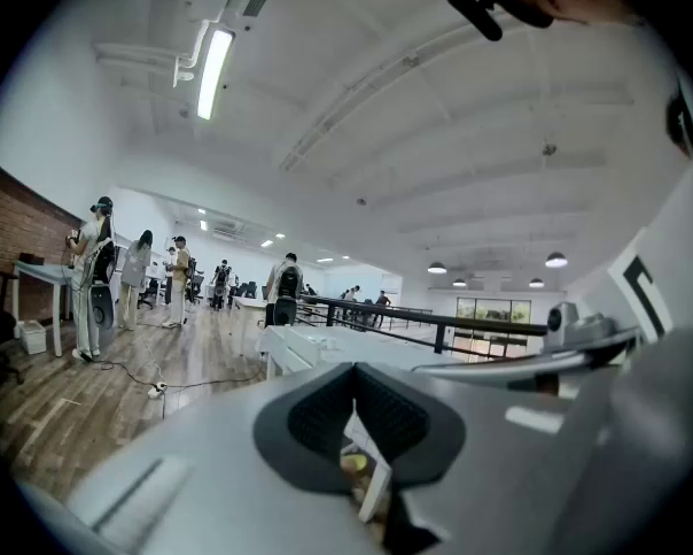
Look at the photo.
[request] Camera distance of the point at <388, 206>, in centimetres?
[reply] 387.0 cm
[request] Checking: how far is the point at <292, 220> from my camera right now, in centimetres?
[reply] 322.8 cm
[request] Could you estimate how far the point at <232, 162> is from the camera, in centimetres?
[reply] 238.8 cm
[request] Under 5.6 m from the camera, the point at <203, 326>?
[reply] yes
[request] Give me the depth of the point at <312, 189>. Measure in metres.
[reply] 3.366 m
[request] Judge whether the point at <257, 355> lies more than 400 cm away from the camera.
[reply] no
